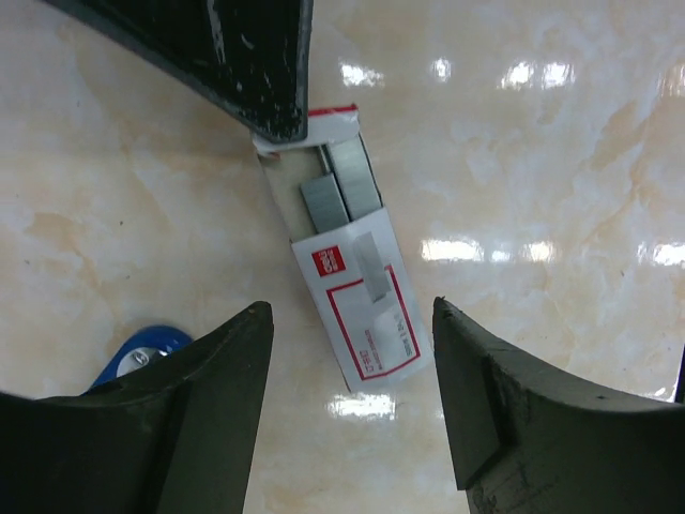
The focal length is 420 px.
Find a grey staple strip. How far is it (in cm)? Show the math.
Position in the image: (326, 211)
Opposite edges: (315, 178), (333, 229)
Size in pixels = sqrt((333 - 315)^2 + (229 - 178)^2) = 54 px
True size ≈ 1.9 cm
Distance from the camera = focal length * true size / size in pixels = 420 * 1.9 / 54 = 14.8 cm
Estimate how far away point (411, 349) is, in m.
0.166
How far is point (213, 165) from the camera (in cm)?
17.1
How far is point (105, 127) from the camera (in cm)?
16.9
